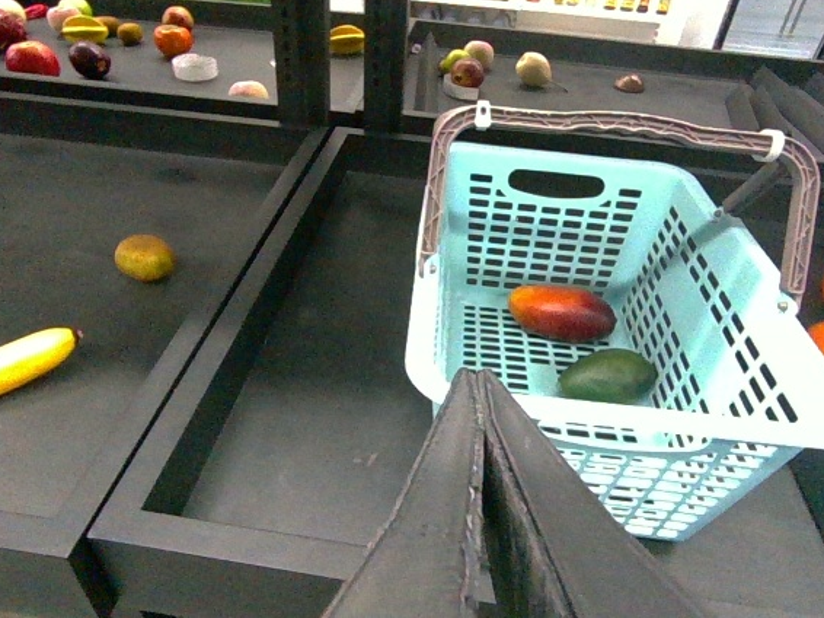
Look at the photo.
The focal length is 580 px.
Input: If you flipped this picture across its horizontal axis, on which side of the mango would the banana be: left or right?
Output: left
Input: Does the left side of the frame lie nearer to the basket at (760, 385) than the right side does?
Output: no
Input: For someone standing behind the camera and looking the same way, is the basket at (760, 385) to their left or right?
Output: right
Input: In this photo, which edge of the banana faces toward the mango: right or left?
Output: right
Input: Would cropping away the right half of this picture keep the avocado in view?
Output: no
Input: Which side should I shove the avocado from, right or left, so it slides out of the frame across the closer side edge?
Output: left
